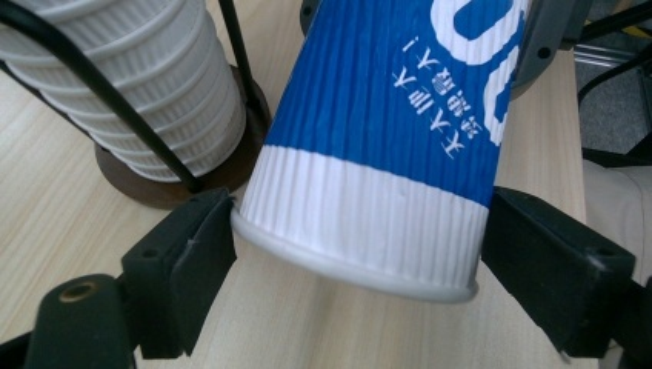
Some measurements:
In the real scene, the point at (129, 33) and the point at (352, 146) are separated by 8.9 centimeters, point to point.
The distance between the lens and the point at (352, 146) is 7.2 centimeters.
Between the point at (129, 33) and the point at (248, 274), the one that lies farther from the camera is the point at (248, 274).
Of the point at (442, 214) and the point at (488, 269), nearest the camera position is the point at (442, 214).
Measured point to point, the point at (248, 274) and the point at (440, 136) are 14.0 centimeters apart.
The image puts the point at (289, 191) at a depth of 7.4 centimeters.
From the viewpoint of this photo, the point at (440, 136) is 7.3 centimeters away.
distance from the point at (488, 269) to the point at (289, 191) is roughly 15.3 centimeters
